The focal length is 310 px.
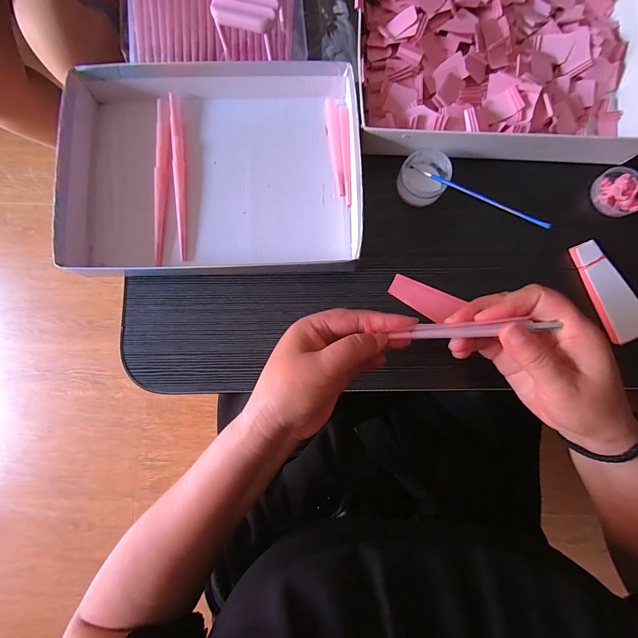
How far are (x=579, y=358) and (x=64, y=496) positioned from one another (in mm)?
1132

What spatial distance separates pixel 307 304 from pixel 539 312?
0.20m

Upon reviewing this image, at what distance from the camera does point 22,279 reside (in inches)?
34.14

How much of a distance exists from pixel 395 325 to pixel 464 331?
0.05 m

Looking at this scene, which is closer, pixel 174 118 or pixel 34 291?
pixel 174 118

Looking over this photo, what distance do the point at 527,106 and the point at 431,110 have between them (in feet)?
0.33

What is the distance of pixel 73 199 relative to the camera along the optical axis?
31.8cm

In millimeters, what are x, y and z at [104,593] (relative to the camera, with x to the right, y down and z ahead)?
(-158, 202, 227)

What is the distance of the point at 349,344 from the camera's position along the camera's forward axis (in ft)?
0.73

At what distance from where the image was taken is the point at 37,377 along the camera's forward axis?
2.866ft

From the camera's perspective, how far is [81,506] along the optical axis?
0.78 meters

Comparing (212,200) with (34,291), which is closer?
(212,200)

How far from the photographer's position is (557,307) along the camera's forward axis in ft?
0.72

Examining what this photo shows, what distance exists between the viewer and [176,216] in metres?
0.33

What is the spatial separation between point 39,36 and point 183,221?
13.24 inches

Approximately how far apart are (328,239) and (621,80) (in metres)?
0.38

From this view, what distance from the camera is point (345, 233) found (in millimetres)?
336

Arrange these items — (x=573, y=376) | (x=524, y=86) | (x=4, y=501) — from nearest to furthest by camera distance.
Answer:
(x=573, y=376) < (x=524, y=86) < (x=4, y=501)

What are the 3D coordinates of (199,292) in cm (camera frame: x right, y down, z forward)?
(-12.9, -2.8, 33.2)

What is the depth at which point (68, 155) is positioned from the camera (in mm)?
312

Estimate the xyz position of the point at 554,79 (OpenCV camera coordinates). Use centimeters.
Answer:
(26.3, -26.7, 34.3)

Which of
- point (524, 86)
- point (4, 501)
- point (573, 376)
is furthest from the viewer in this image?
point (4, 501)

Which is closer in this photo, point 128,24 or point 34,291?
point 128,24
